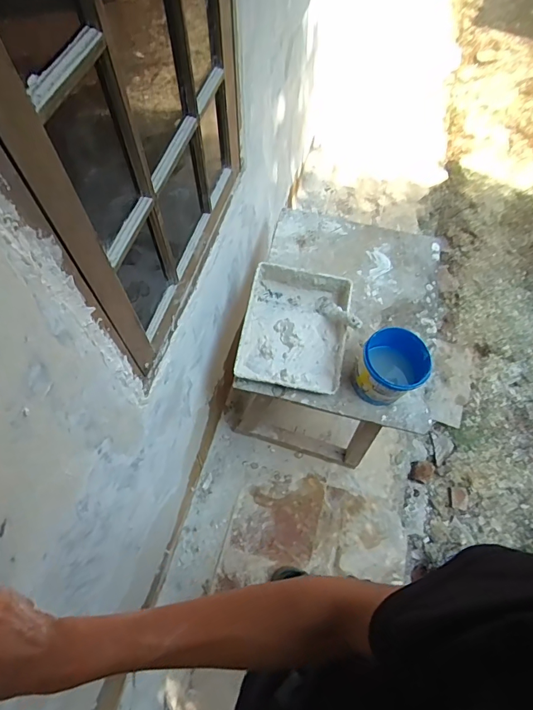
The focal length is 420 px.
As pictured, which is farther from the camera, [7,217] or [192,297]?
[192,297]

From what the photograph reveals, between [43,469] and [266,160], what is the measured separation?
1.15m

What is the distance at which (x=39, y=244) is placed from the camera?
17.37 inches

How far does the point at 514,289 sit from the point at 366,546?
1.61m

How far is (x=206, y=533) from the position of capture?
4.733 feet

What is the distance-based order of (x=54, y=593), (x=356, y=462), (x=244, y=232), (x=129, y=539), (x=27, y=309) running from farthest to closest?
(x=356, y=462) → (x=244, y=232) → (x=129, y=539) → (x=54, y=593) → (x=27, y=309)

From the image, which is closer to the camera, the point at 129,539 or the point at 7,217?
the point at 7,217

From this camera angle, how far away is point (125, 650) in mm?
352

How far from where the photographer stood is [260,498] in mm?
1501

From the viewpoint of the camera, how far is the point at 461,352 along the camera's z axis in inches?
79.40

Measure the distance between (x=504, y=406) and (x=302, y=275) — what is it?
4.115 ft

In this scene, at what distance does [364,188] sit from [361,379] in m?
1.61

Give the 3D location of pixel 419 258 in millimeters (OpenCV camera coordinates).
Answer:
(512, -324, 1393)

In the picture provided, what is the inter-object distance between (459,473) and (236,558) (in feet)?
3.18

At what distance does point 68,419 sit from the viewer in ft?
1.87

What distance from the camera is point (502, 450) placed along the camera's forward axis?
5.816 feet

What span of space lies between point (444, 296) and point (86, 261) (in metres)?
2.04

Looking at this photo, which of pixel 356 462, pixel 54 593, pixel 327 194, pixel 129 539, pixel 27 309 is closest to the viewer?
pixel 27 309

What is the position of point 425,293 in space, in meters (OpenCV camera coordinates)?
(0.502, -0.194, 1.314)

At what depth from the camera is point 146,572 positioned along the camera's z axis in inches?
45.04

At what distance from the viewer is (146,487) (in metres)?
0.97

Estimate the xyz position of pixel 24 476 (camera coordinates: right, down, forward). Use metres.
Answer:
(-0.291, 0.146, 0.502)

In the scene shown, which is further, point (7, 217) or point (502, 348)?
point (502, 348)
